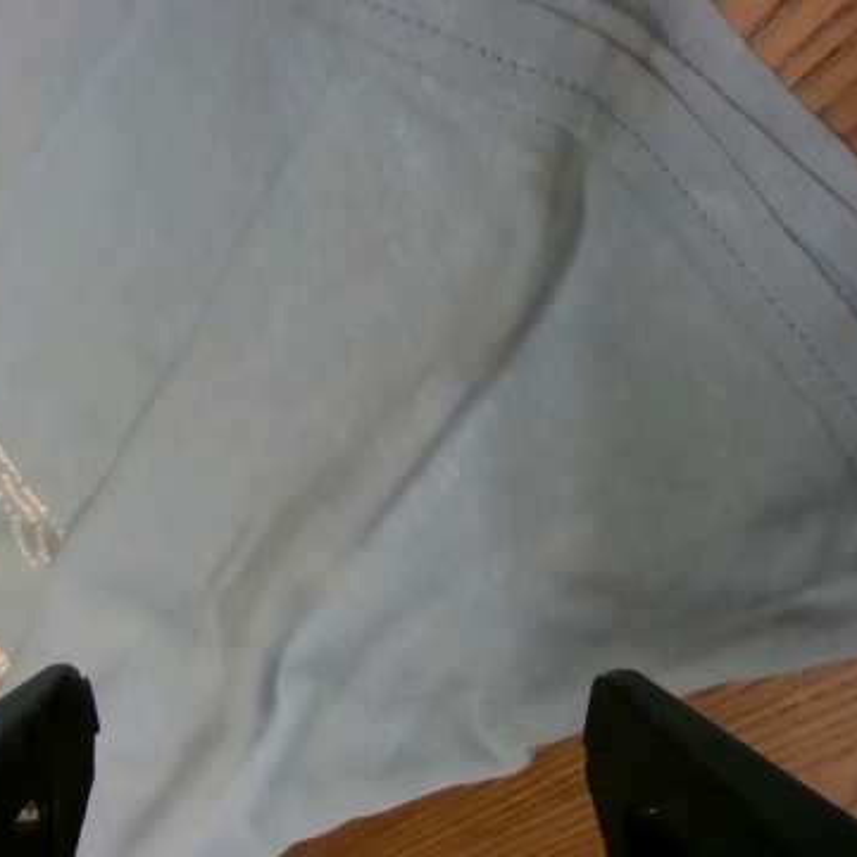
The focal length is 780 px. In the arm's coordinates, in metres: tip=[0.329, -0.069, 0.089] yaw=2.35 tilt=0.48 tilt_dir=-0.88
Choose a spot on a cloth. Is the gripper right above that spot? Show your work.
Cloth: at (358, 367)
Going straight down, the gripper lands at: (541, 435)
Error right in the image ≈ -0.047 m
Error up in the image ≈ 0.009 m
Image right, in the arm's axes = (cos(yaw), sin(yaw)) = (cos(2.35), sin(2.35)) = (-0.703, 0.711)
Image up, in the arm's axes = (-sin(yaw), cos(yaw)) = (-0.711, -0.703)
Move = error right × image right + error up × image up = -0.047 × (-0.703, 0.711) + 0.009 × (-0.711, -0.703) = (0.027, -0.040) m
Goal = tip + move = (0.329, -0.069) + (0.027, -0.040) = (0.356, -0.109) m
Distance to move = √(0.027² + (-0.040)²) = 0.048 m
Lined up (within 0.02 m)? 0.048 ≥ 0.02, so no
